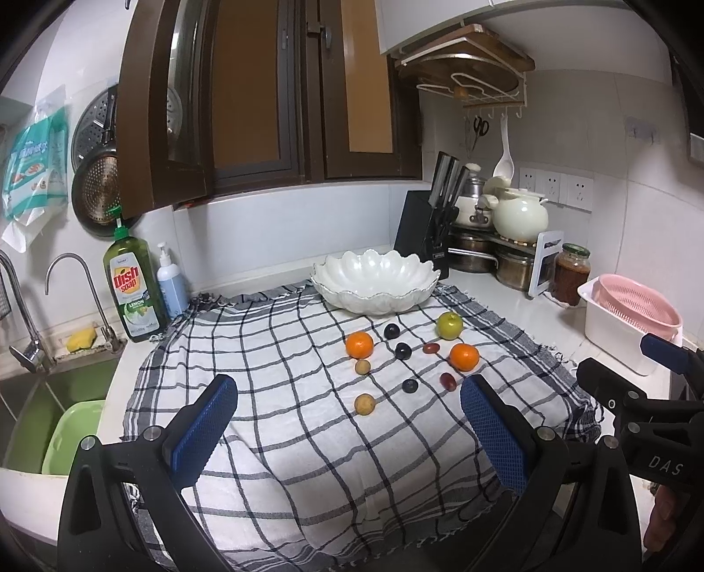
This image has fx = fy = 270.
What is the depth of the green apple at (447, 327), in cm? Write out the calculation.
Actual span ≈ 5.0 cm
Edges: (441, 338), (457, 313)
Apparent span = sqrt((457 - 441)^2 + (338 - 313)^2) = 30 px
Depth = focal length * actual span / apparent span = 270 * 5.0 / 30 = 45.0 cm
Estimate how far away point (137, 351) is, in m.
0.435
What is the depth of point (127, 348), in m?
0.444
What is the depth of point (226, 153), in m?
0.631
